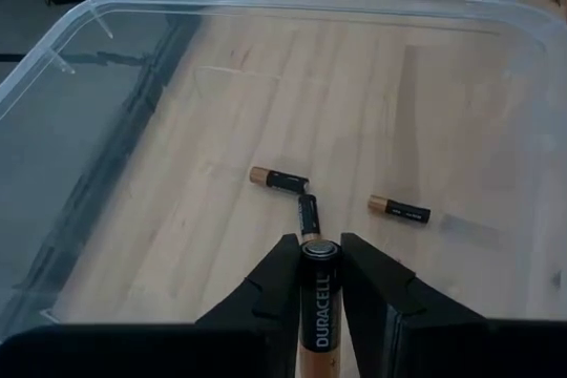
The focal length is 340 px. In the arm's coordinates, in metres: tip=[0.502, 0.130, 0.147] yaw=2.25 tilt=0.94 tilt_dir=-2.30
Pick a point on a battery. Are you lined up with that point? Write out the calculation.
Battery: at (319, 299)
Going straight down, the gripper lands at: (314, 251)
Error right in the image ~ 0.001 m
Error up in the image ~ -0.018 m
Image right, in the arm's axes = (cos(yaw), sin(yaw)) = (cos(2.25), sin(2.25)) = (-0.628, 0.778)
Image up, in the arm's axes = (-sin(yaw), cos(yaw)) = (-0.778, -0.628)
Move = error right * image right + error up * image up = 0.001 * (-0.628, 0.778) + (-0.018) * (-0.778, -0.628) = (0.013, 0.012) m
New position = tip + move = (0.502, 0.130) + (0.013, 0.012) = (0.515, 0.142) m
Distance to move = sqrt(0.013**2 + 0.012**2) = 0.018 m
Lined up (within 0.02 m)? 0.018 < 0.02, so yes
